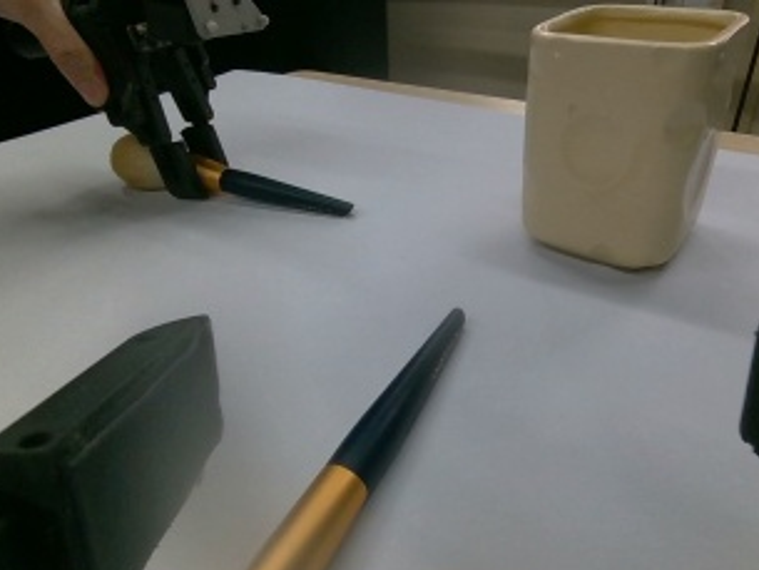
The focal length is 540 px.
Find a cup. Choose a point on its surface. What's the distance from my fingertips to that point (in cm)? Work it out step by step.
Where the fingertips would meet: pixel (472, 329), depth ≈ 11.2 cm
Cup: pixel (630, 63), depth ≈ 21.7 cm
Ahead = object depth - fingertip depth = 21.7 - 11.2 = 10.5 cm
Right of the fingertips ≈ 7.2 cm
Down from the fingertips ≈ -10.1 cm
Total distance = √(ahead² + right² + down²) = √(10.5² + 7.2² + (-10.1)²) = 16.3 cm
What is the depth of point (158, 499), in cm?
6.8
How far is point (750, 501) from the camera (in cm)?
17.0
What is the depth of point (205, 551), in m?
0.167
